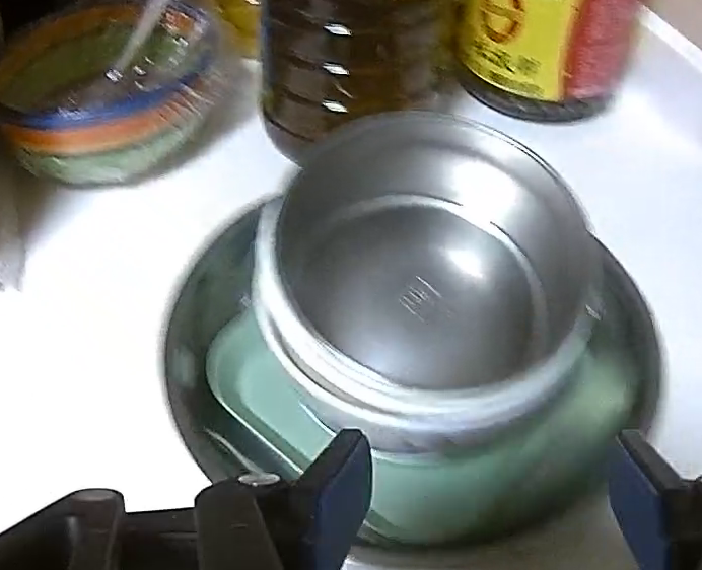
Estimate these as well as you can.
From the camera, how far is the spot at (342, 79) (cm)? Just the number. 39.2
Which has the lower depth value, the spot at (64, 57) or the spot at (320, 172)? spot at (320, 172)
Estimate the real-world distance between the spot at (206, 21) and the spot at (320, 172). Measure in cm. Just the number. 20.6
